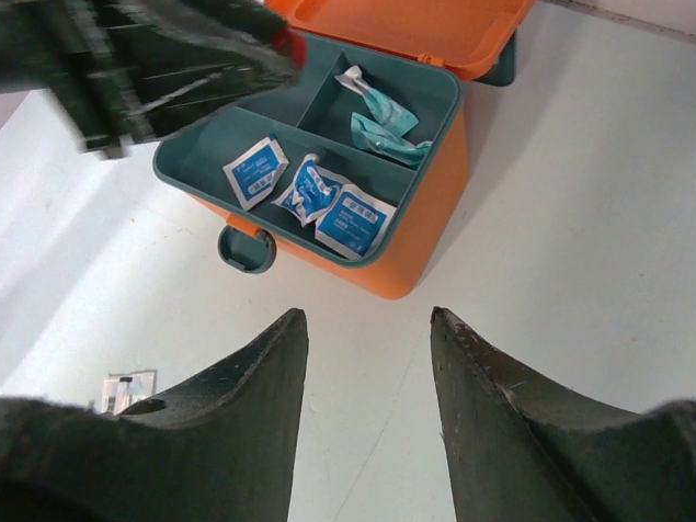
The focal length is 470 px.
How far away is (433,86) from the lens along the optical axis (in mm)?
341

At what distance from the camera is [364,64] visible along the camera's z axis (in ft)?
1.196

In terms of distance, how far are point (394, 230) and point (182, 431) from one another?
0.260 m

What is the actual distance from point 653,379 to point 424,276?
0.195 m

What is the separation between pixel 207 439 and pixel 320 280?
1.286 feet

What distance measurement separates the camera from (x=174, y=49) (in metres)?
0.192

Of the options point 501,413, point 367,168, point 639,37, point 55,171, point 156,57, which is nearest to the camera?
point 501,413

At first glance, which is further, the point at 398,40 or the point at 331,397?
the point at 331,397

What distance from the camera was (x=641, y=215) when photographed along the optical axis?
1.243ft

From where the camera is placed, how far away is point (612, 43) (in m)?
0.433

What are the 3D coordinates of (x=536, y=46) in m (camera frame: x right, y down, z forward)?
(0.187, -0.212, 0.456)

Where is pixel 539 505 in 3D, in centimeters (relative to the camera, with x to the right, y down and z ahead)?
(2.5, 3.2, 6.0)

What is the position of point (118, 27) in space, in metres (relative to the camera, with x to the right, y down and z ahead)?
(-0.082, -0.084, 0.172)

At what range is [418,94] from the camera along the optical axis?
0.355 m

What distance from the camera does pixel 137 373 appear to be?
485mm

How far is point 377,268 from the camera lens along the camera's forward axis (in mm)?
320

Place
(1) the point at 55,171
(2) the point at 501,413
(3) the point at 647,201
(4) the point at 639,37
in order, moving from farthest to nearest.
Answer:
1. (1) the point at 55,171
2. (4) the point at 639,37
3. (3) the point at 647,201
4. (2) the point at 501,413

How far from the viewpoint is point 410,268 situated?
379mm

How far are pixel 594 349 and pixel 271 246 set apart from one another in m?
0.263

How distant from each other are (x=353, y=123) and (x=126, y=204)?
334 mm

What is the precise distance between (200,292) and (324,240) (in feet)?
0.714

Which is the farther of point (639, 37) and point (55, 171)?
point (55, 171)

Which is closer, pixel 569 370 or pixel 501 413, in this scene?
pixel 501 413
